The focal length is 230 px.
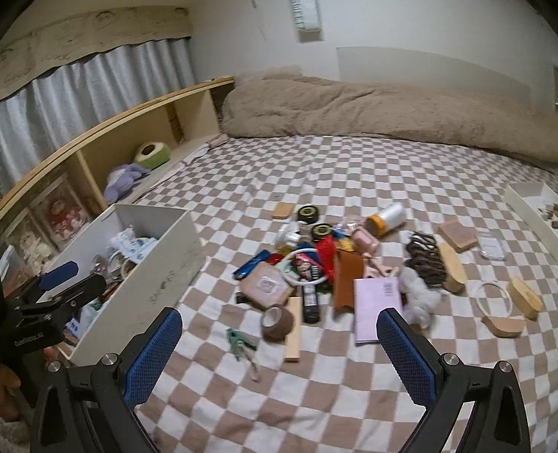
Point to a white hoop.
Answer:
(302, 267)

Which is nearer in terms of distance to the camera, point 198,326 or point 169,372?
point 169,372

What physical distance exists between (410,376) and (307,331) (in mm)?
238

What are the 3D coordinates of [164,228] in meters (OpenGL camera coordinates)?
(-0.231, -0.001, -0.427)

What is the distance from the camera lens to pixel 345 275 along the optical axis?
1.042ft

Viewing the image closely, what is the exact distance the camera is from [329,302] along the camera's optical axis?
315mm

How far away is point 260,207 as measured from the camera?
22.19 inches

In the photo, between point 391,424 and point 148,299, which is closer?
point 391,424

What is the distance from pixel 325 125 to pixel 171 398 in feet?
3.25

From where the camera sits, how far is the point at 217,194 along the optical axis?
25.31 inches

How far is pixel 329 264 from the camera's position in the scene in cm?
32.9

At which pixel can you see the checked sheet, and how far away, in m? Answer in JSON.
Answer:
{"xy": [315, 397], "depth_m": 0.208}

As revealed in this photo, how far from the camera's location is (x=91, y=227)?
1.286 ft

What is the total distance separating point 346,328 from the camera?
27.8 cm

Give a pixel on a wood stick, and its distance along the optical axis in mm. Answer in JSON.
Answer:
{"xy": [295, 333], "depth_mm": 276}

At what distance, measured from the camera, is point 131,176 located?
0.69 m

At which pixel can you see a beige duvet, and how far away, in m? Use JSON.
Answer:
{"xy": [390, 106], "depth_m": 0.789}

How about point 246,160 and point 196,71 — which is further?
point 196,71

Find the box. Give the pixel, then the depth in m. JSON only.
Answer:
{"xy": [158, 263], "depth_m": 0.309}

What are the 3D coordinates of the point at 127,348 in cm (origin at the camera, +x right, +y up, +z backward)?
(-6.0, -4.6, -6.6)

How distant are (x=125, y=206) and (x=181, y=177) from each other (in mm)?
358

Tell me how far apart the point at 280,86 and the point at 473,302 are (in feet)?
3.41

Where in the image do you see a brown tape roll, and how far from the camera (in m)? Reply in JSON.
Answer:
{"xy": [276, 323], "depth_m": 0.273}
